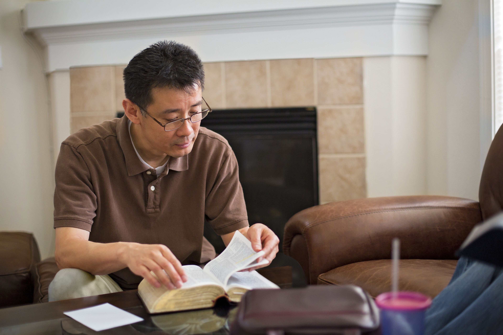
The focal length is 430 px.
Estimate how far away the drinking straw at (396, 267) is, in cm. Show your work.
Edge pixels: (395, 237), (395, 297)
Real span ~ 7.7 cm
Span in pixels = 297 - 237 = 60 px
Distance = focal length * real span / span in pixels = 430 * 7.7 / 60 = 55.2 cm
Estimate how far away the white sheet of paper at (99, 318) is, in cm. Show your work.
Edge pixels: (64, 312), (143, 319)
Real span ~ 15.6 cm
Span in pixels = sqrt((143 - 64)**2 + (319 - 312)**2) = 79 px
Distance = focal length * real span / span in pixels = 430 * 15.6 / 79 = 84.9 cm
